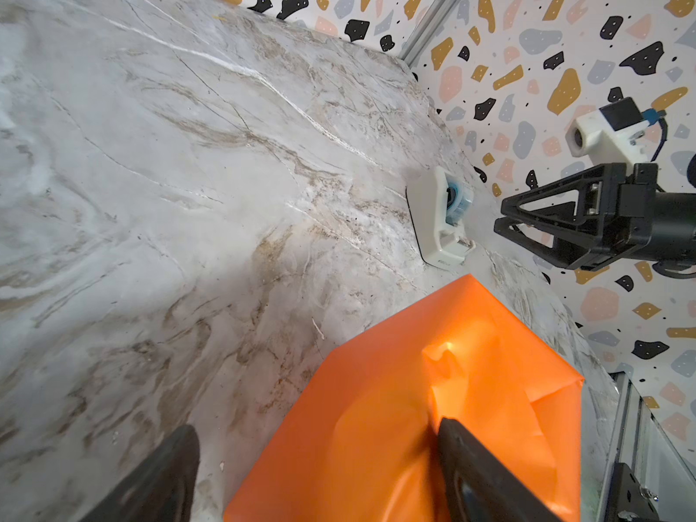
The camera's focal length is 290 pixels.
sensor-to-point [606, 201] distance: 27.0 cm
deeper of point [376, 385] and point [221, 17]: point [221, 17]
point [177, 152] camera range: 23.3 cm
